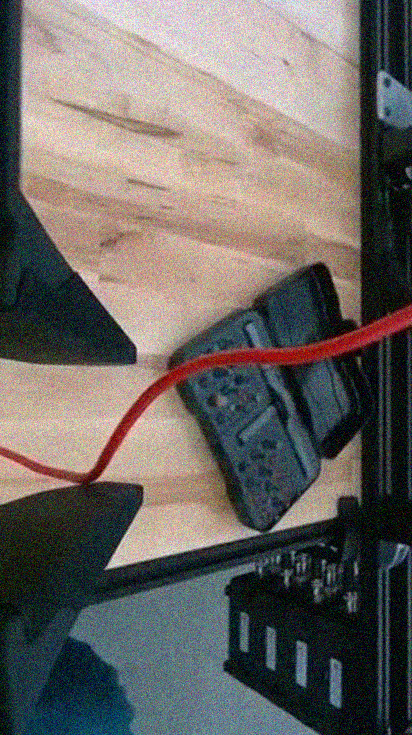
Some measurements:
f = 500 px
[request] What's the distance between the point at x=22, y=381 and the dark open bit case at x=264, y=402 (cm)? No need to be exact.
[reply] 18 cm
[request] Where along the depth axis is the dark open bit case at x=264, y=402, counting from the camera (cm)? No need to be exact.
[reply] 39 cm
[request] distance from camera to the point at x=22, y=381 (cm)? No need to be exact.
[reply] 29 cm
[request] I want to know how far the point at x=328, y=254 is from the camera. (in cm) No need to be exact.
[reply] 48 cm
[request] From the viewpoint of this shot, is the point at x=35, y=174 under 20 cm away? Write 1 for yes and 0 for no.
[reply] 0
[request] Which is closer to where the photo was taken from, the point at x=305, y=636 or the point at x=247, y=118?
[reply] The point at x=247, y=118
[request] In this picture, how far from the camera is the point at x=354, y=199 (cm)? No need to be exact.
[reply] 51 cm
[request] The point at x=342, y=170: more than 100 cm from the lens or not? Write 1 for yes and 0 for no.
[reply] 0
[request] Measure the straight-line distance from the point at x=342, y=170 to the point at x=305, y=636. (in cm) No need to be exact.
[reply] 48 cm
